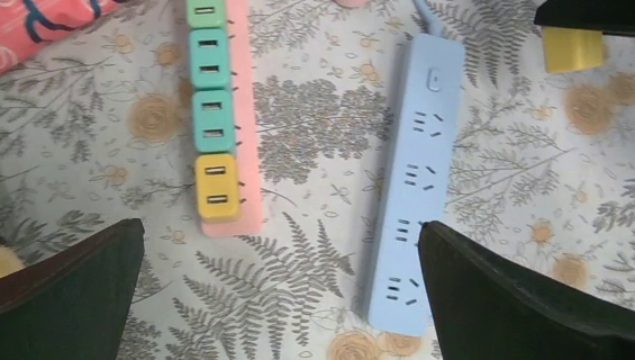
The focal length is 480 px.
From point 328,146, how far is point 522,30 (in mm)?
205

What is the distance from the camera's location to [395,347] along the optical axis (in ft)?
1.213

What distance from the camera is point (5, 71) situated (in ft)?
1.181

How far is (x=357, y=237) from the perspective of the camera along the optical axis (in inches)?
14.94

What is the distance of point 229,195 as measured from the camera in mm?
298

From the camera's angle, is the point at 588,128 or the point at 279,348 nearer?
the point at 279,348

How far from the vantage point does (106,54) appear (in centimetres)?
37.4

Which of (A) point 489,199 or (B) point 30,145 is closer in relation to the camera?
(B) point 30,145

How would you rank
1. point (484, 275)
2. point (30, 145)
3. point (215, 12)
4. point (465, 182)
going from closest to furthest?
point (484, 275), point (215, 12), point (30, 145), point (465, 182)

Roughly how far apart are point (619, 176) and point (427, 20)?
209mm

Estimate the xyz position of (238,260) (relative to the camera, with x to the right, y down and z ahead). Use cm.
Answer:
(-6.0, 6.0, 36.3)

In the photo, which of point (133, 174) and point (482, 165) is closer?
point (133, 174)

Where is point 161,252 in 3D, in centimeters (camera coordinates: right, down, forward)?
(-11.7, 5.4, 35.6)

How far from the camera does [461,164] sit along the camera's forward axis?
402 mm

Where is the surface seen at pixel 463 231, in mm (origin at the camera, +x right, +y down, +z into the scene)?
(116, 40, 393)

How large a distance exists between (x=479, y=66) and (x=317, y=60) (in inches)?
5.51

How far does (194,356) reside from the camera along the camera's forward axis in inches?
13.69

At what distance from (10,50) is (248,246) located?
0.225 meters

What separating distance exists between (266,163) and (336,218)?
0.227 feet

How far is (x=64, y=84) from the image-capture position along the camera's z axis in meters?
0.365

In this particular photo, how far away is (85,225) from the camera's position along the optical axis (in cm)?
35.1

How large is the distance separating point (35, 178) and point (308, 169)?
20.8 cm

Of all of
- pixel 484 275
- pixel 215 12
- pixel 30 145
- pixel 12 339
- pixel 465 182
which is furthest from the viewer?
pixel 465 182
